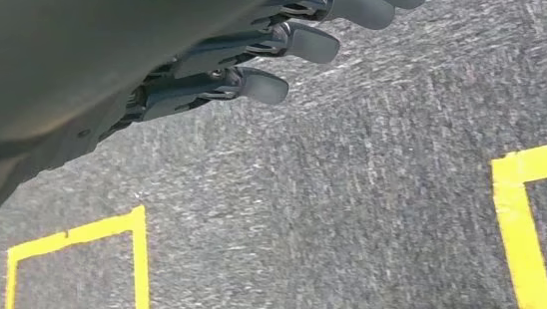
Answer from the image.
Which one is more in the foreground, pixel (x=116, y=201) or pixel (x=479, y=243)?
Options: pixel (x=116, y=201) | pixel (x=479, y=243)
pixel (x=479, y=243)

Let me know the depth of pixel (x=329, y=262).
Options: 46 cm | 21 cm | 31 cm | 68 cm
68 cm

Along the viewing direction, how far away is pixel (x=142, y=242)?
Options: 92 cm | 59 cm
92 cm

